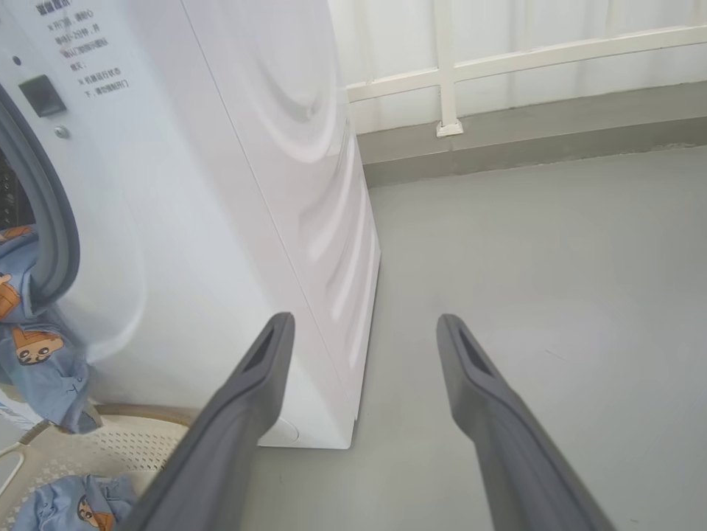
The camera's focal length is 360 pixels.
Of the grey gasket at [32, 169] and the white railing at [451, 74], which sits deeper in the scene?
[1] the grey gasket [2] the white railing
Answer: [2] the white railing
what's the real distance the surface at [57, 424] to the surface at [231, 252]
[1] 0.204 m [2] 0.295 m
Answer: [2] 0.295 m
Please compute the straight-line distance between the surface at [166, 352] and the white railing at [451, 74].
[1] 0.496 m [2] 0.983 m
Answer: [2] 0.983 m
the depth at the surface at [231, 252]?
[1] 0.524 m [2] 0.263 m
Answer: [2] 0.263 m
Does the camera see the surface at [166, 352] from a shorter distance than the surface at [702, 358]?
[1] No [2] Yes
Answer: [2] Yes
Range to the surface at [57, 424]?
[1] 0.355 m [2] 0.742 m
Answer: [1] 0.355 m
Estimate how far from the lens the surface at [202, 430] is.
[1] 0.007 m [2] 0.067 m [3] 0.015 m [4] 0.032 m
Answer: [2] 0.067 m
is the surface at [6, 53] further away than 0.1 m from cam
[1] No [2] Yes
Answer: [2] Yes
